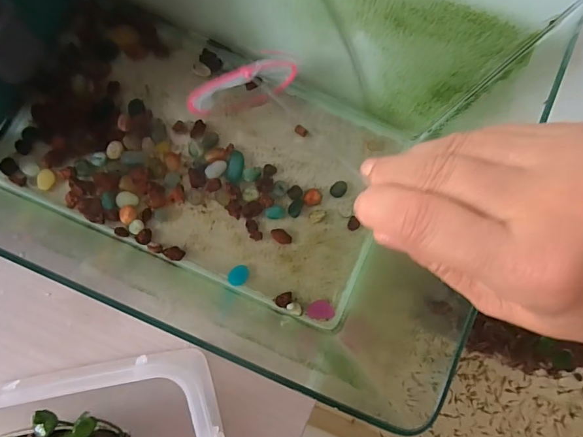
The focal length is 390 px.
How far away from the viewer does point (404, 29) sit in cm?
27.1

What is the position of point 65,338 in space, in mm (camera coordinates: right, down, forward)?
(-238, 126, 409)

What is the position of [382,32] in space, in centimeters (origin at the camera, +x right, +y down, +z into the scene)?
(6.7, -13.8, 28.4)

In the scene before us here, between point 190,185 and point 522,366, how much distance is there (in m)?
0.58

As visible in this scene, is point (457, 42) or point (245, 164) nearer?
point (457, 42)

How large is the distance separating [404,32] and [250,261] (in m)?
0.26

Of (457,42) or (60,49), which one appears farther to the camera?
(60,49)

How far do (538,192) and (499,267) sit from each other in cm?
2.6

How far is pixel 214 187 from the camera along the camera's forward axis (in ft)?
1.36

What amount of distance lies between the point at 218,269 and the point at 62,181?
0.19 metres

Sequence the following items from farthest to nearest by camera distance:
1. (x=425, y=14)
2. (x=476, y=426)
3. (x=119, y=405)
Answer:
1. (x=476, y=426)
2. (x=119, y=405)
3. (x=425, y=14)

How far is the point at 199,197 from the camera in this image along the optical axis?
16.27 inches

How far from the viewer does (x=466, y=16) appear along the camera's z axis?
238 mm

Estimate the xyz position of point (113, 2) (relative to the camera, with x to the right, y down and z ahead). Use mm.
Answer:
(-199, -241, 428)

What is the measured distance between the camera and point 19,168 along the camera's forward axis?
0.40 meters

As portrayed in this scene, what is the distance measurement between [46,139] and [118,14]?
16.2 cm

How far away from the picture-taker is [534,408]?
1.799 ft

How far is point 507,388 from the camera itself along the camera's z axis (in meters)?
0.55

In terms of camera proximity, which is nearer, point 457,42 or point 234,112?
point 457,42

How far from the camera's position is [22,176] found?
1.306 feet

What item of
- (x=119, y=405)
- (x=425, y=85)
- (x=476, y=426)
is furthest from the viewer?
(x=476, y=426)

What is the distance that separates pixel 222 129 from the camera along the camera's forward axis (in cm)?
42.3

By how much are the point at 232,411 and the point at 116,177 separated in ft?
0.89
